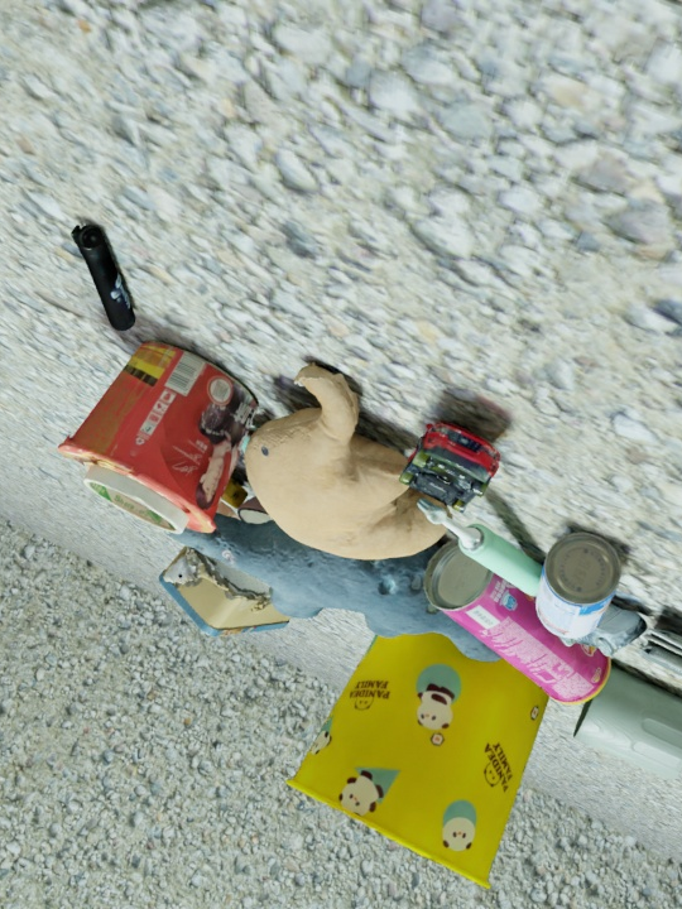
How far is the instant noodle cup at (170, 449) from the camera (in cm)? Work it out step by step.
Edge pixels: (229, 374), (120, 508)
Real size across the line of sight ~ 13.7 cm
Size in the image = sqrt((229 - 120)**2 + (508 - 374)**2) = 173 px
Focal length ~ 1160 px
Depth = focal length * real size / size in the image = 1160 * 13.7 / 173 = 91.9 cm
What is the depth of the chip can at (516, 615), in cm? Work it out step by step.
Edge pixels: (428, 562), (598, 691)
Real size across the line of sight ~ 18.9 cm
Size in the image = sqrt((598 - 428)**2 + (691 - 562)**2) = 213 px
Depth = focal length * real size / size in the image = 1160 * 18.9 / 213 = 102.9 cm
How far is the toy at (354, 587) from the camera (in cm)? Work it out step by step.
Edge pixels: (175, 537), (495, 659)
Real size across the line of sight ~ 31.1 cm
Size in the image = sqrt((495 - 175)**2 + (659 - 537)**2) = 342 px
Depth = focal length * real size / size in the image = 1160 * 31.1 / 342 = 105.5 cm
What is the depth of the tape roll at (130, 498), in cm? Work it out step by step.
Edge pixels: (86, 471), (186, 527)
Real size across the line of sight ~ 8.8 cm
Size in the image = sqrt((186 - 86)**2 + (527 - 471)**2) = 115 px
Depth = focal length * real size / size in the image = 1160 * 8.8 / 115 = 88.8 cm
